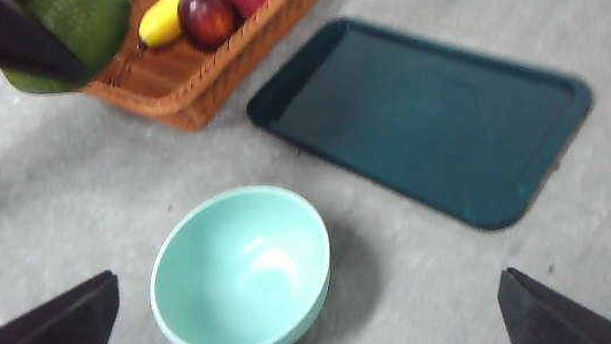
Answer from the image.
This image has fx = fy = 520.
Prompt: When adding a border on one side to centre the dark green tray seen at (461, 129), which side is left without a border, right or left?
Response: left

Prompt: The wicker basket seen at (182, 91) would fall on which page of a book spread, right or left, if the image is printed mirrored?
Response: right

